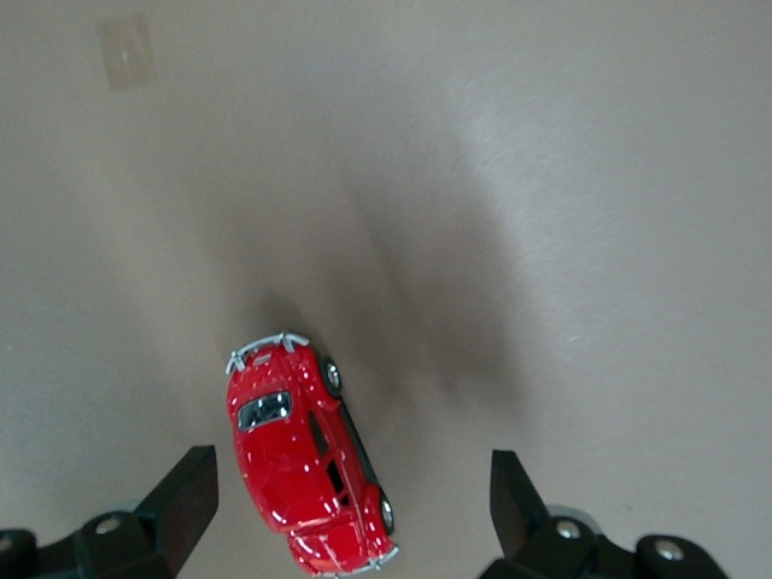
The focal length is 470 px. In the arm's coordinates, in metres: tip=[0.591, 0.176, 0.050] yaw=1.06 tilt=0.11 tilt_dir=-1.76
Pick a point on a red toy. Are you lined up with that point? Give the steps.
Red toy: at (309, 477)
Where the gripper would land: (376, 405)
Gap right in the picture ≈ -0.023 m
Gap up in the picture ≈ -0.015 m
Picture right, in the arm's axes = (cos(yaw), sin(yaw)) = (cos(1.06), sin(1.06)) = (0.489, 0.872)
Picture up, in the arm's axes = (-sin(yaw), cos(yaw)) = (-0.872, 0.489)
Move = gap right × picture right + gap up × picture up = -0.023 × (0.489, 0.872) + (-0.015) × (-0.872, 0.489) = (0.002, -0.027) m
Target = tip + move = (0.591, 0.176) + (0.002, -0.027) = (0.593, 0.149) m
Length of the move = √(0.002² + (-0.027)²) = 0.027 m
Lined up (within 0.02 m)? 0.027 ≥ 0.02, so no
